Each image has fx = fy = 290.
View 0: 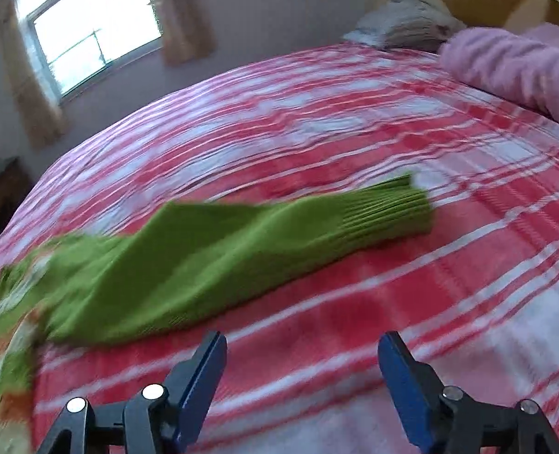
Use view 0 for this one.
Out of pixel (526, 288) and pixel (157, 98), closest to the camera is pixel (526, 288).
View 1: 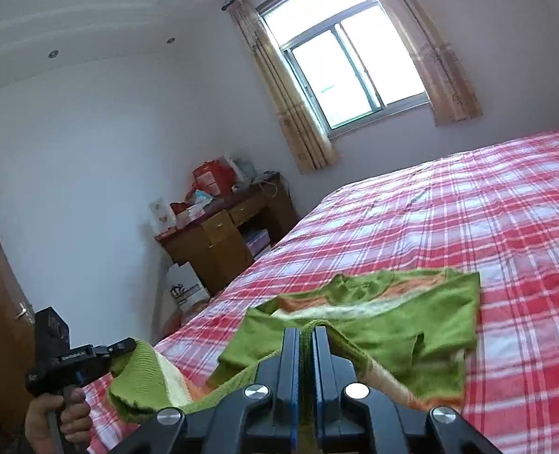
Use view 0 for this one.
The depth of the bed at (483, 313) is 0.12 m.
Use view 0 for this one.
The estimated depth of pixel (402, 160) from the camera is 0.25 m.
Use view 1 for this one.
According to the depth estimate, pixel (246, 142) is 2.72 m from the camera.
